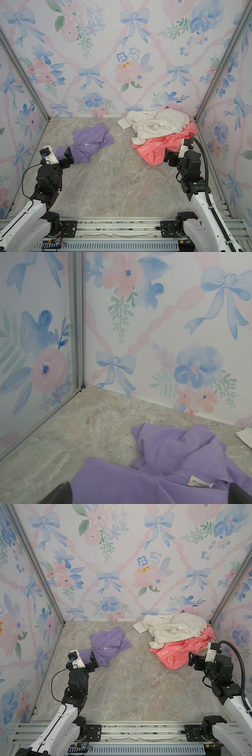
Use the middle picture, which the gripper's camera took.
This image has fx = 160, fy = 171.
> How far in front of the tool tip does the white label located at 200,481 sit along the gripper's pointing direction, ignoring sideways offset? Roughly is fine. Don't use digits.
one hundred twenty-seven millimetres
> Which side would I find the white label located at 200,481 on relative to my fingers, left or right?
right
